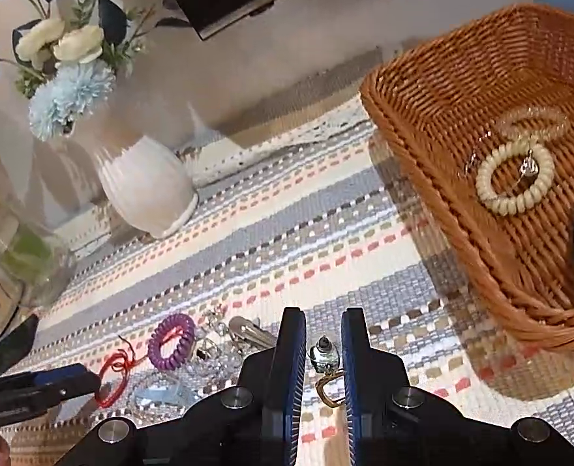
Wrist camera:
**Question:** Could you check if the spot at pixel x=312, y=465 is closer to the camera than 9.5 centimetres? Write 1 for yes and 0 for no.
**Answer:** 0

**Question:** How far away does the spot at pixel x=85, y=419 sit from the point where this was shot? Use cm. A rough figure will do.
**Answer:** 31 centimetres

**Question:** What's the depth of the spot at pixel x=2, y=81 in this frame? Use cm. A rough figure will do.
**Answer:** 44 centimetres

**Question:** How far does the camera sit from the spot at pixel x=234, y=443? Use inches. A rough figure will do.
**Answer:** 3 inches

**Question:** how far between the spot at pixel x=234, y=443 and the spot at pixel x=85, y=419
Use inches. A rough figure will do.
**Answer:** 13 inches

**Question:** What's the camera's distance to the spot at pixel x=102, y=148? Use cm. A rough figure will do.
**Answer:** 39 centimetres

